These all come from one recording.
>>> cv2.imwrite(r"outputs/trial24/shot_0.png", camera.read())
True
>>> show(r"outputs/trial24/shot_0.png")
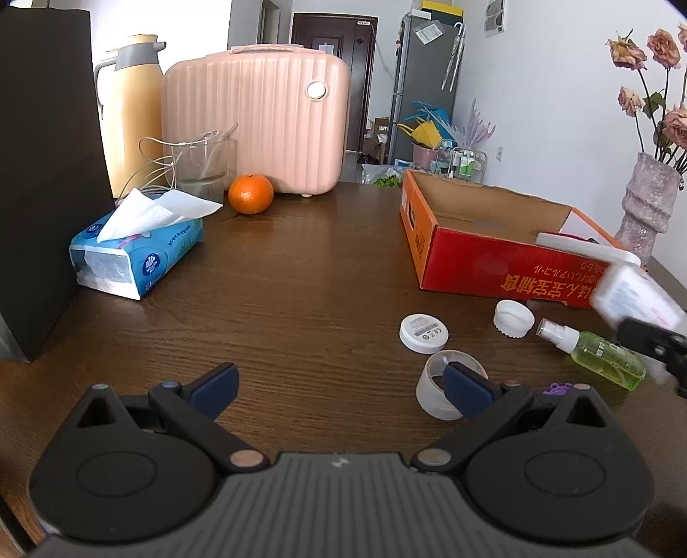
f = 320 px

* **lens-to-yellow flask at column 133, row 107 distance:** 15.7 inches
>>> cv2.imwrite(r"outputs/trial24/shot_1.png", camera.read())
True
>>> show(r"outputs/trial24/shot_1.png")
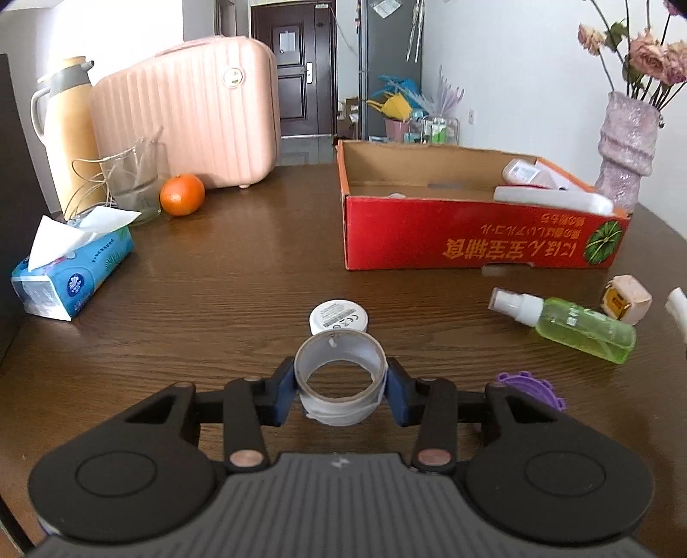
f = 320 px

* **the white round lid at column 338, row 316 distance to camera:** 8.9 inches
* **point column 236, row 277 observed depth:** 11.1 inches
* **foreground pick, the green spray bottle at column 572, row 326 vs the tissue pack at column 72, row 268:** the green spray bottle
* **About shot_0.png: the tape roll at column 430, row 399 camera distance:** 7.6 inches
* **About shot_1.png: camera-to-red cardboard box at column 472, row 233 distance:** 10.2 inches
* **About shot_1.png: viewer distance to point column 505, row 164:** 17.1 inches
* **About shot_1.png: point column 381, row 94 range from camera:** 94.3 inches
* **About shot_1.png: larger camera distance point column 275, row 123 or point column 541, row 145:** point column 541, row 145
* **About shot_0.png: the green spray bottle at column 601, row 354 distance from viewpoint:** 8.6 inches
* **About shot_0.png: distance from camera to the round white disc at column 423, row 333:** 9.9 inches
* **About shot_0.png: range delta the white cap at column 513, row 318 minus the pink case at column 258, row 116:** -5.9 inches
